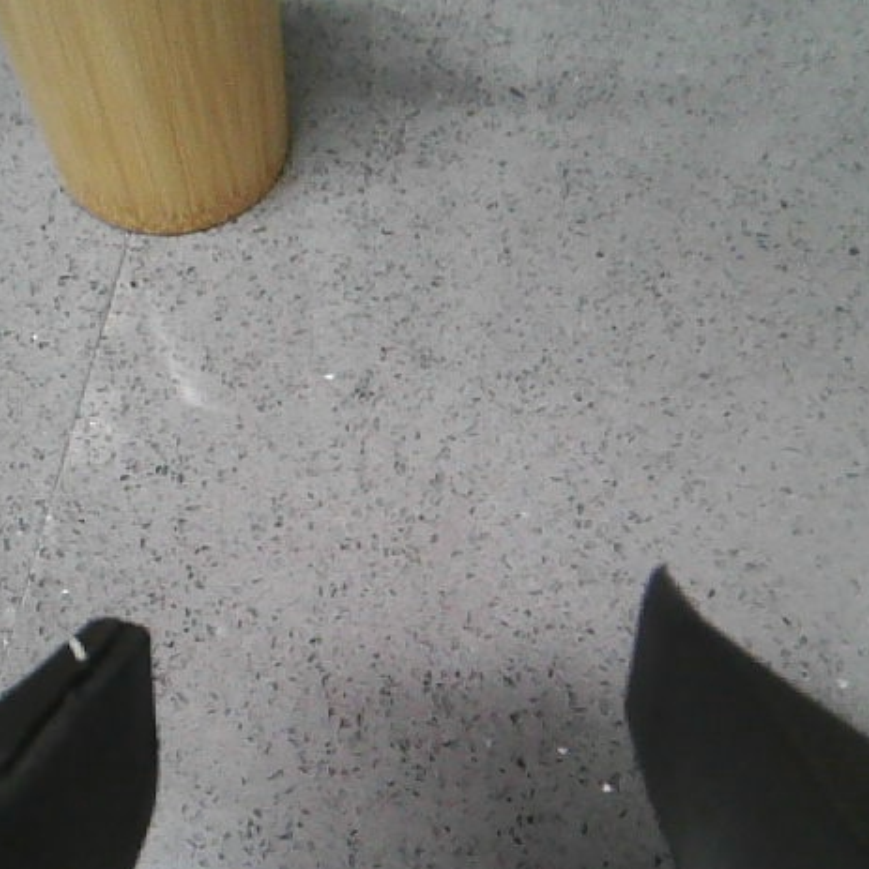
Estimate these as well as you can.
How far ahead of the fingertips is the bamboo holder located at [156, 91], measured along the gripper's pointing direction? 0.169 meters
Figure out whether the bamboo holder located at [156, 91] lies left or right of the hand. Left
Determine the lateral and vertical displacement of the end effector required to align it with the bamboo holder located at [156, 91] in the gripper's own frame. Left 0.062 meters; up 0.067 meters
